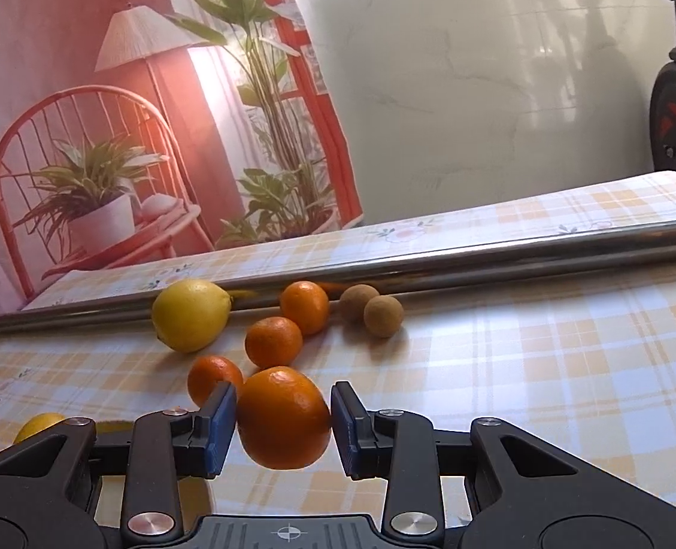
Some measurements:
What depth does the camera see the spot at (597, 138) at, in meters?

1.191

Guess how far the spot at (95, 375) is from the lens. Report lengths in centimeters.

34.5

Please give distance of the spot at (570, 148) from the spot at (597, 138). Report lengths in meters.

0.104

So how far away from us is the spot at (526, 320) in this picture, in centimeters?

26.3

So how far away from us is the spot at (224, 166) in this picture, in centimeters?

99.1

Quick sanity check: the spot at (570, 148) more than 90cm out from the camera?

yes

